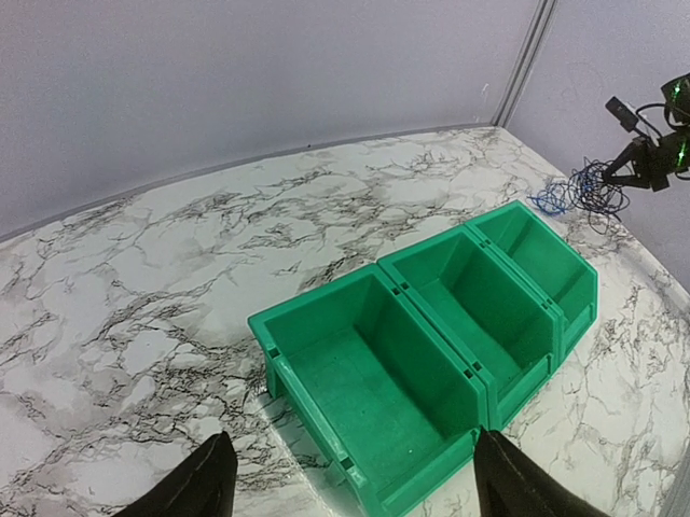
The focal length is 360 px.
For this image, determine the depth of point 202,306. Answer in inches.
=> 13.6 in.
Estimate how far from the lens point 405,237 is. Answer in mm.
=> 463 mm.
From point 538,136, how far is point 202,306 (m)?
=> 0.841 m.
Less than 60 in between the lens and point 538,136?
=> Yes.
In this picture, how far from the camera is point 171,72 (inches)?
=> 14.8 in.
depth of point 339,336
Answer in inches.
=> 13.6 in.
